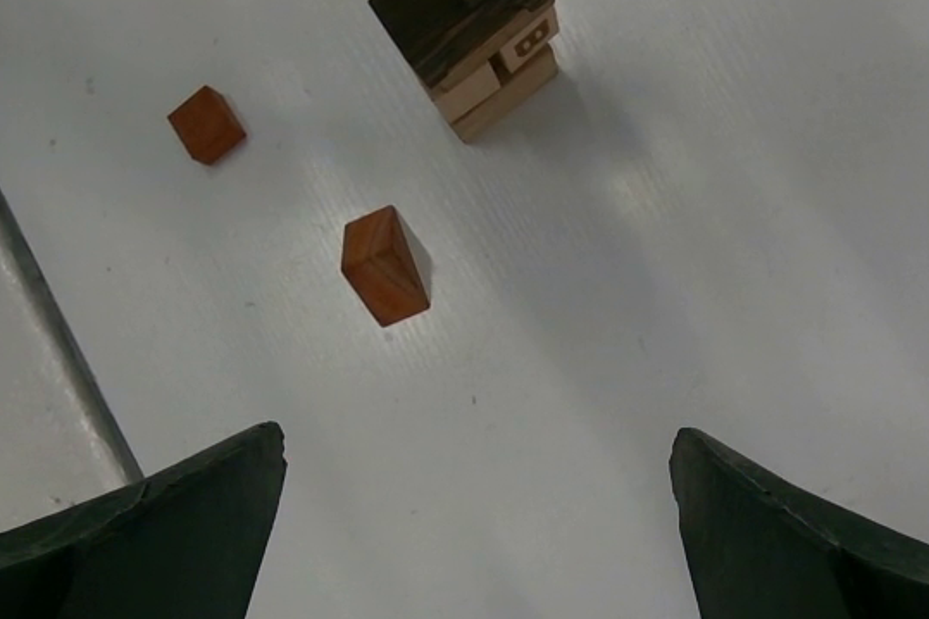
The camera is 34 centimetres above the table.
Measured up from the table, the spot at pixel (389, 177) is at 0 centimetres.
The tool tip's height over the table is 20 centimetres.
